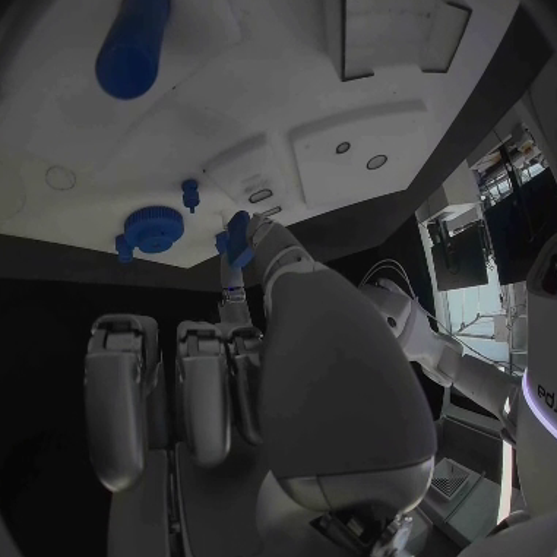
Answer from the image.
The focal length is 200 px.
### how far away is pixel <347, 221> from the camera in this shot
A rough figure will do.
About 34 centimetres from the camera.

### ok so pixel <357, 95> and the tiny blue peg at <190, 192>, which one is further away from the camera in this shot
The tiny blue peg at <190, 192>, it's more distant.

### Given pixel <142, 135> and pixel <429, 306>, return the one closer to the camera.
I'd say pixel <142, 135>.

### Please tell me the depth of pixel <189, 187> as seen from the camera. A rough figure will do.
About 14 centimetres from the camera.

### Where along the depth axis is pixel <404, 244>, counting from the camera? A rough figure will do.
Estimated at 119 centimetres.

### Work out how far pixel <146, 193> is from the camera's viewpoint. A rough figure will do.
The camera is 14 centimetres from pixel <146, 193>.

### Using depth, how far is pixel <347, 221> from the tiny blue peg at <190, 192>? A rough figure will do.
Roughly 28 centimetres in a straight line.

